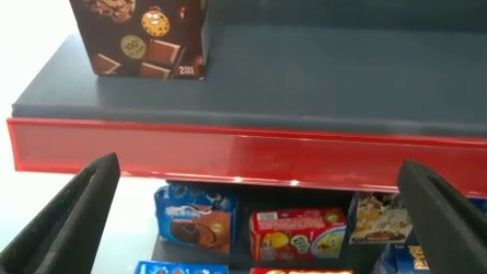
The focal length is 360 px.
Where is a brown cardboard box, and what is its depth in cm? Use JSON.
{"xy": [140, 22], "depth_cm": 24.4}
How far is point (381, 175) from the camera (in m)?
0.251
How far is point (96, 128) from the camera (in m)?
0.253
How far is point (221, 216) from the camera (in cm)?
57.8
